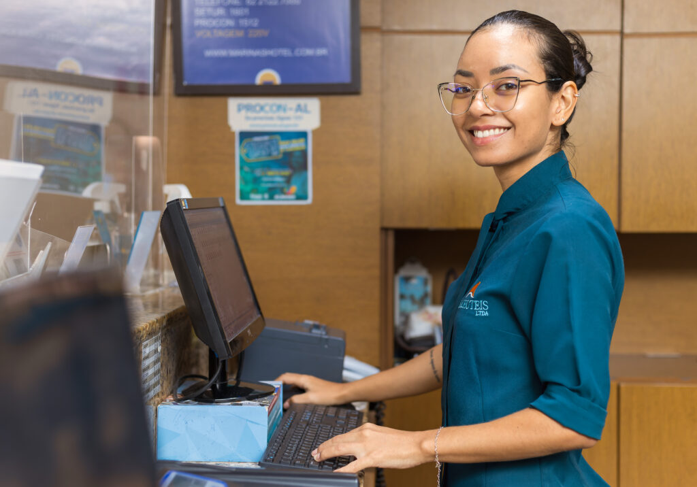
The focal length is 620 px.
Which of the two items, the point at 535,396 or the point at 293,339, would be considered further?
the point at 293,339

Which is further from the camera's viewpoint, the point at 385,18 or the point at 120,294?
the point at 385,18

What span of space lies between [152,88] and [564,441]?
171 cm

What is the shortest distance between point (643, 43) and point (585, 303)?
1.69 meters

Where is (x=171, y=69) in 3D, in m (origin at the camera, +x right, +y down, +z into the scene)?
(-0.62, -0.61, 2.16)

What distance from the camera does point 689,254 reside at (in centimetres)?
274

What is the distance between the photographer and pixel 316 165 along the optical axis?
85.4 inches

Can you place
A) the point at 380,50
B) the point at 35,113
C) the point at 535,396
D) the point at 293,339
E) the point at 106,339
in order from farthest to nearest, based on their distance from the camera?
the point at 380,50, the point at 293,339, the point at 35,113, the point at 535,396, the point at 106,339

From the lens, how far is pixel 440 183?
226cm

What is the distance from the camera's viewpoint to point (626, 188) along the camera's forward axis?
227 cm

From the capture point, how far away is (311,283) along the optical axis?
2.18 m

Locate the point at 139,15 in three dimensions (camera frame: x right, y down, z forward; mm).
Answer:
(-645, -706, 1917)

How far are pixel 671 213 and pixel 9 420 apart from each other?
2384 mm

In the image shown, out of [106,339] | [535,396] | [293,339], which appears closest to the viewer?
[106,339]

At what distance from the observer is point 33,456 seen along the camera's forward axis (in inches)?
13.3

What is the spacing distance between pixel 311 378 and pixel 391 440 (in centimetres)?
48

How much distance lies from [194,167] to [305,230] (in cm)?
45

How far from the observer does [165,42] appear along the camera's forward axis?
215 centimetres

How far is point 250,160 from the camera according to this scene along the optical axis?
85.6 inches

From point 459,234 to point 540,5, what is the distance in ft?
3.29

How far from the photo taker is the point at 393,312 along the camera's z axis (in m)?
2.41

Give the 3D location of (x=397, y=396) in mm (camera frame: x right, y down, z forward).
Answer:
(115, 358, 1445)
